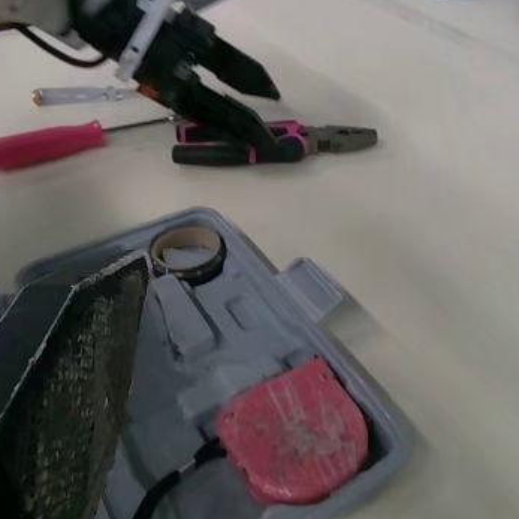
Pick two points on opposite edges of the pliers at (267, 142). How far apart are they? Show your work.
Real span: about 15.1 cm
Opposite edges: (175, 146), (375, 139)
Span in the image = sqrt((375 - 175)^2 + (146 - 139)^2) = 200 px
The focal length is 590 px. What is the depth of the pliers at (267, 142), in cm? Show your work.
Depth = focal length * real span / span in the image = 590 * 15.1 / 200 = 44.5 cm
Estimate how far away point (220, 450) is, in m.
0.24
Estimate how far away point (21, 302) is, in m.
0.07
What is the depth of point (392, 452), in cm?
24.2
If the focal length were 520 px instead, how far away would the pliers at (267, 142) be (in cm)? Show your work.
Depth = focal length * real span / span in the image = 520 * 15.1 / 200 = 39.3 cm
